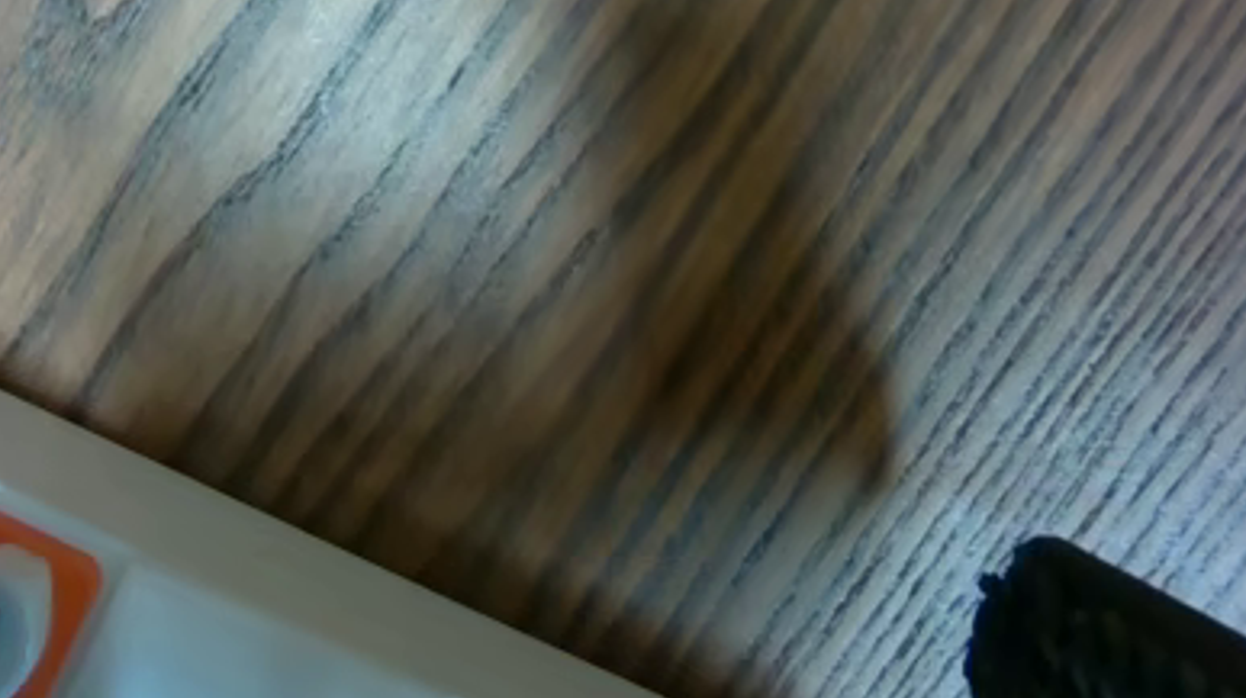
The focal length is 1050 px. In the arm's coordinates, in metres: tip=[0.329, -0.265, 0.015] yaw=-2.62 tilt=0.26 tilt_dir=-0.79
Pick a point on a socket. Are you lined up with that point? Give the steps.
Socket: at (220, 599)
Where the gripper would land: (513, 476)
Error right in the image ≈ -0.028 m
Error up in the image ≈ -0.006 m
Image right, in the arm's axes = (cos(yaw), sin(yaw)) = (cos(-2.62), sin(-2.62)) = (-0.867, -0.498)
Image up, in the arm's axes = (-sin(yaw), cos(yaw)) = (0.498, -0.867)
Move = error right · image right + error up · image up = -0.028 · (-0.867, -0.498) + (-0.006) · (0.498, -0.867) = (0.021, 0.019) m
Target = tip + move = (0.329, -0.265) + (0.021, 0.019) = (0.350, -0.246) m
Distance to move = √(0.021² + 0.019²) = 0.028 m
Lined up (within 0.02 m)? 0.028 ≥ 0.02, so no
